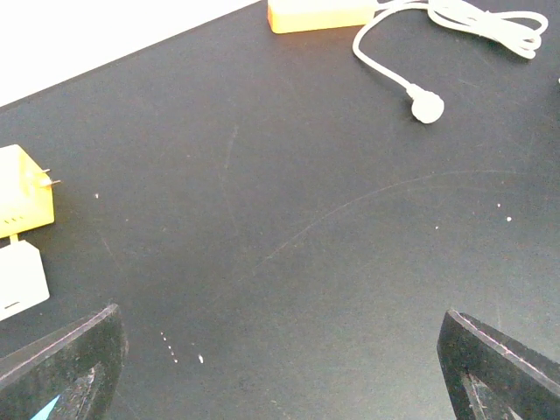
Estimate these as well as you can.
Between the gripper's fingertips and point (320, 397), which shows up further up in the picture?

The gripper's fingertips.

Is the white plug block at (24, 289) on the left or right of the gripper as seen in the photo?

Left.

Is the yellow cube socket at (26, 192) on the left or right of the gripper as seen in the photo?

Left.

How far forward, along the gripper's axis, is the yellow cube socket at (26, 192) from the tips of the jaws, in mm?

210 millimetres.

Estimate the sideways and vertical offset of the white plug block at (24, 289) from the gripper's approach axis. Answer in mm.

Left by 216 millimetres, down by 108 millimetres.

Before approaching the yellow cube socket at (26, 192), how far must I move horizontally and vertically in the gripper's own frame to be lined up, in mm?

Left by 234 millimetres, down by 45 millimetres.

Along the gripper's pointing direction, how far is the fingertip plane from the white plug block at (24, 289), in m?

0.152 metres.

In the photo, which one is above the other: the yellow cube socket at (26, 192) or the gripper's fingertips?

The yellow cube socket at (26, 192).

